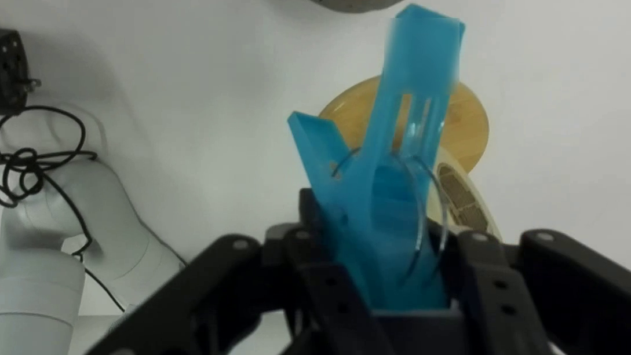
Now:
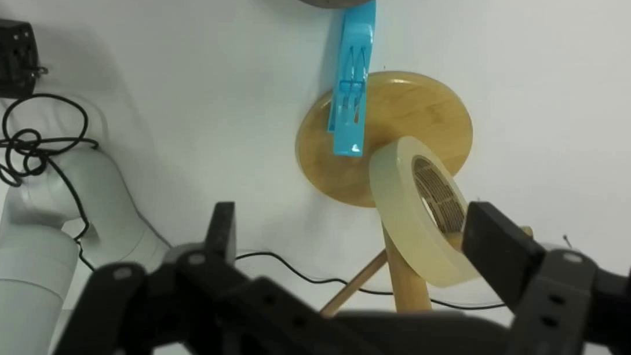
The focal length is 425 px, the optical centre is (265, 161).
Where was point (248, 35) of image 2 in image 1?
[257, 39]
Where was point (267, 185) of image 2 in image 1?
[276, 189]
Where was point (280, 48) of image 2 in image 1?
[291, 51]
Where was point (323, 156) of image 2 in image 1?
hidden
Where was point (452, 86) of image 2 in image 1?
[471, 85]
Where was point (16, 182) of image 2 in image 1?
[12, 203]
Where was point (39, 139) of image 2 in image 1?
[35, 156]
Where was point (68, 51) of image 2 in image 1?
[61, 60]
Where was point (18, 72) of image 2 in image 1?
[9, 87]
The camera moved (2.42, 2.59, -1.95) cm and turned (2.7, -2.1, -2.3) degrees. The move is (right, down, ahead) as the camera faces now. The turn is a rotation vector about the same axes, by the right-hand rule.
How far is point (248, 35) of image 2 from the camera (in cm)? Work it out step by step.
Same point in image 1: (257, 39)
Lens distortion: small
With the camera's turn undone = (257, 39) rotated by (-2.7, 2.1, 2.3) degrees = (277, 60)
Shift in x = 277 − 248 = 29 px
Pixels from centre = 277 − 265 = 12 px
Depth = (focal length × move right − pixels from centre × move ahead) / shift = (425 × 2.42 − 12 × (-1.95)) / 29 = (1028.5 − (-23.4)) / 29 = 1051.9 / 29 = 36.3 cm
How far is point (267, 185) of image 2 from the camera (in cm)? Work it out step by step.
Same point in image 1: (276, 189)
Lens distortion: small
With the camera's turn undone = (276, 189) rotated by (-2.7, 2.1, 2.3) degrees = (290, 210)
Shift in y = 210 − 185 = 25 px
Pixels from centre = 210 − 161 = 49 px
Depth = (focal length × move down − pixels from centre × move ahead) / shift = (425 × 2.59 − 49 × (-1.95)) / 25 = (1100.75 − (-95.55)) / 25 = 1196.3 / 25 = 47.9 cm
